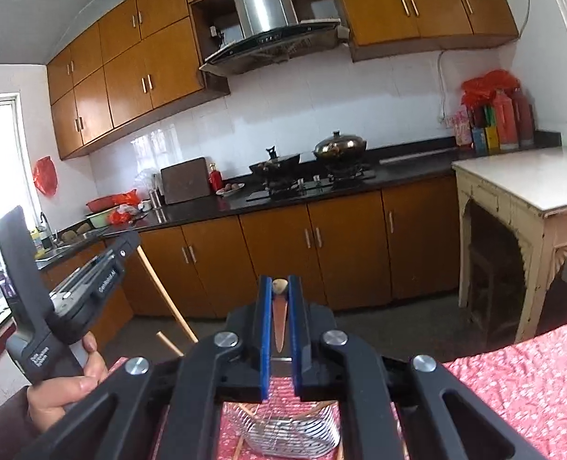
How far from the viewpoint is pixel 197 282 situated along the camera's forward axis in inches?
69.40

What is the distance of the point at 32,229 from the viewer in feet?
5.512

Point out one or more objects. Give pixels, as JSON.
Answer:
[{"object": "red-clothed table", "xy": [563, 376]}, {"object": "cream side table", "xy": [563, 188]}]

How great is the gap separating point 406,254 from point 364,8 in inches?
54.01

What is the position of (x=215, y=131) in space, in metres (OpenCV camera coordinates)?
(-0.500, -0.720, 1.986)

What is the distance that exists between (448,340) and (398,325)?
30.2 centimetres

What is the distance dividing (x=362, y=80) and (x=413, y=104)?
38.1 centimetres

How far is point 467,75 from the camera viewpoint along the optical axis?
147.6cm

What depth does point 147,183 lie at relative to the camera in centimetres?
216.8

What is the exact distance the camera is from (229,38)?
1.714 m

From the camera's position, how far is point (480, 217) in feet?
3.893

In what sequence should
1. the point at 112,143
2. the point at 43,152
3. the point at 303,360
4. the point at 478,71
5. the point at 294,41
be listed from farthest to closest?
1. the point at 112,143
2. the point at 43,152
3. the point at 478,71
4. the point at 294,41
5. the point at 303,360

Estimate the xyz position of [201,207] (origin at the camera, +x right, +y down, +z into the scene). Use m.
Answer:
(-0.521, -0.141, 1.789)

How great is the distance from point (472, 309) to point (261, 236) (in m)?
1.198

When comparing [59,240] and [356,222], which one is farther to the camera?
[59,240]

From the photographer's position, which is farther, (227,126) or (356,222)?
(227,126)

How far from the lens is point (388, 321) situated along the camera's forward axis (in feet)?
4.815

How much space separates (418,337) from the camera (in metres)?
1.272
